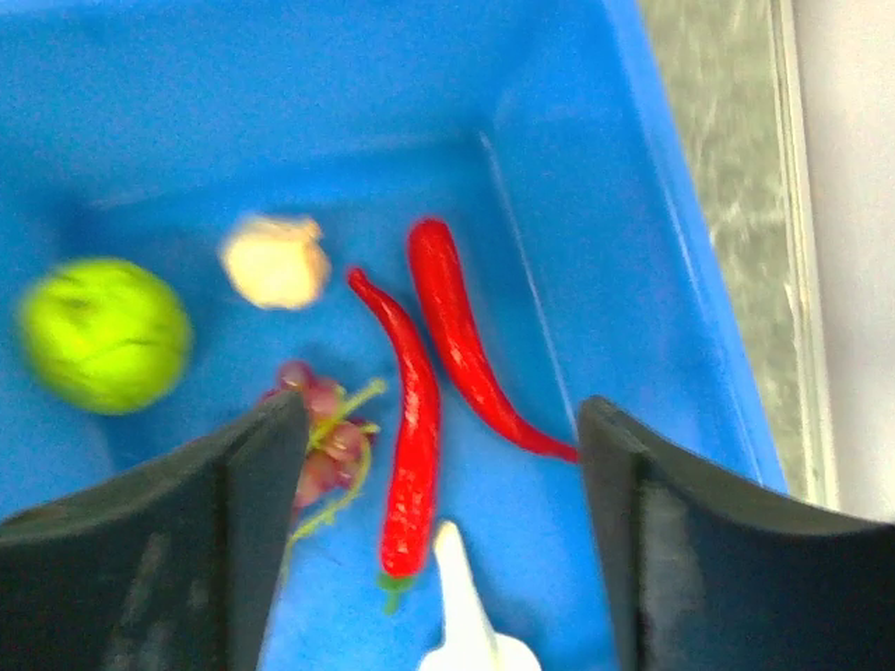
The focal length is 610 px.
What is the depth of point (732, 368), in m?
0.24
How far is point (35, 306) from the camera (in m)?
0.24
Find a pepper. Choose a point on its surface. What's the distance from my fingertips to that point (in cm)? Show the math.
Where the fingertips would meet: at (442, 409), depth ≈ 14.9 cm
Pepper: at (435, 269), depth ≈ 32.5 cm
Forward = object depth - fingertip depth = 32.5 - 14.9 = 17.6 cm
Right of the fingertips ≈ -1.0 cm
Down from the fingertips ≈ -5.3 cm
Straight-line distance = √(forward² + right² + down²) = √(17.6² + (-1.0)² + (-5.3)²) = 18.4 cm
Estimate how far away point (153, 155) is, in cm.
28.9
